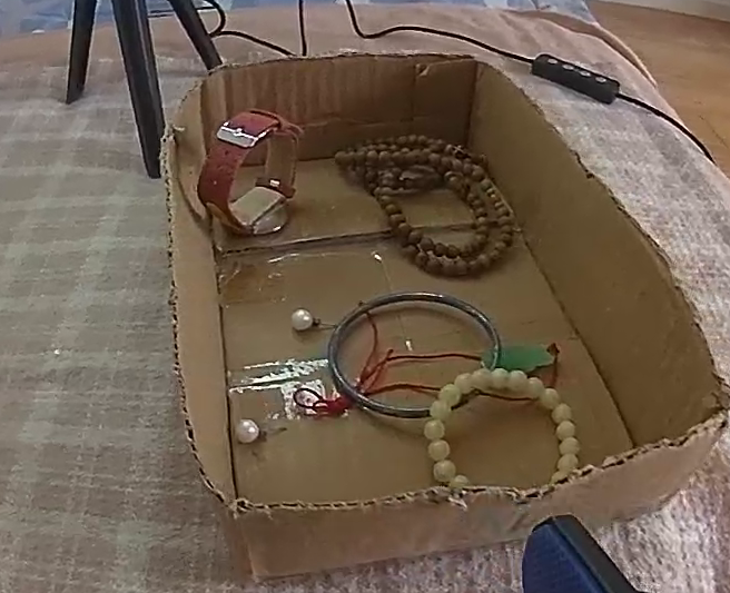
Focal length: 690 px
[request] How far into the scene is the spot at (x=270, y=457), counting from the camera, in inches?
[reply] 9.5 in
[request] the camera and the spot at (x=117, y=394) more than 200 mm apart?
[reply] yes
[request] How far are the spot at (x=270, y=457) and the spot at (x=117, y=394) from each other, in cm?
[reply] 7.3 cm
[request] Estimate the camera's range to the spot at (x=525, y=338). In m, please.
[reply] 0.295 m
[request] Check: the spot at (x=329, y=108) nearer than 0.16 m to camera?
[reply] no
